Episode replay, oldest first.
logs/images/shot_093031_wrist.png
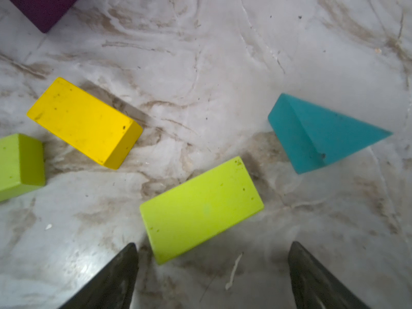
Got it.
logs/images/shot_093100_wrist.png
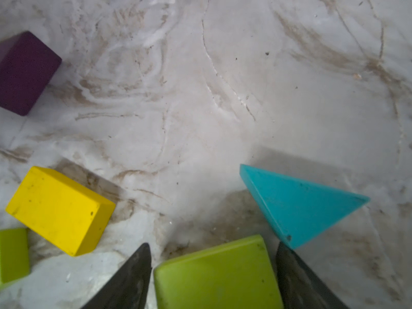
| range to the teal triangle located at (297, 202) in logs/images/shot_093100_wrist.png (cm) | 7.5 |
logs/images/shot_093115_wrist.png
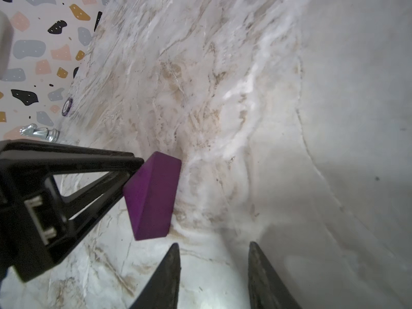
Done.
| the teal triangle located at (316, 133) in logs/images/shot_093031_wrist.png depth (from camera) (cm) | 8.4 |
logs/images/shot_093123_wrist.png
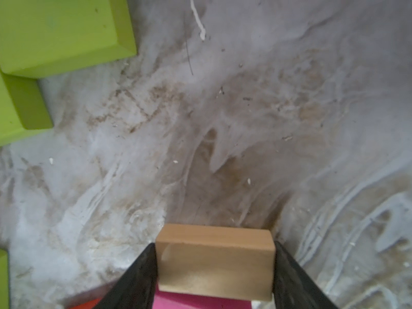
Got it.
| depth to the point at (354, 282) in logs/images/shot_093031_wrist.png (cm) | 9.1 |
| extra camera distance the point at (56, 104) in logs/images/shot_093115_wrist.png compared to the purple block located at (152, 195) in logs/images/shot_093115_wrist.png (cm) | 33.7 |
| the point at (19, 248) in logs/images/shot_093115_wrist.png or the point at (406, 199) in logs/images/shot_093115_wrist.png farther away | point at (19, 248) in logs/images/shot_093115_wrist.png |
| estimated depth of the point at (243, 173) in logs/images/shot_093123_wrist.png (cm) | 8.9 |
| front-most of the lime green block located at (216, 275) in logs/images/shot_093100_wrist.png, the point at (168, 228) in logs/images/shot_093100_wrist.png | lime green block located at (216, 275) in logs/images/shot_093100_wrist.png |
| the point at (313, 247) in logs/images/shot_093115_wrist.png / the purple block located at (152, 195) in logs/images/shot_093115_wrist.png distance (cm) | 10.2 |
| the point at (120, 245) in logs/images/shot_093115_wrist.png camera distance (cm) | 16.8 |
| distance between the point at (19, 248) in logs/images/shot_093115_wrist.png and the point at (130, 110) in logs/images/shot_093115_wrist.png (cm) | 16.0 |
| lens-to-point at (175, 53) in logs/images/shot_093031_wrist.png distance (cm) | 13.4 |
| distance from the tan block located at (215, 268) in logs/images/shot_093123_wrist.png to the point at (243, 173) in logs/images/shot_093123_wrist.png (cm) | 4.6 |
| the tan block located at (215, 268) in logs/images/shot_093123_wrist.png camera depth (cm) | 8.5 |
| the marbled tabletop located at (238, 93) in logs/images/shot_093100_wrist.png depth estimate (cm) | 12.7 |
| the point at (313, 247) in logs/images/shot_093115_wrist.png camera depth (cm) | 8.2 |
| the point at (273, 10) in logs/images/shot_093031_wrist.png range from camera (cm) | 14.0 |
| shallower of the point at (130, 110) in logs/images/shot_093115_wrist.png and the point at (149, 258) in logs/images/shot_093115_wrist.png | point at (149, 258) in logs/images/shot_093115_wrist.png |
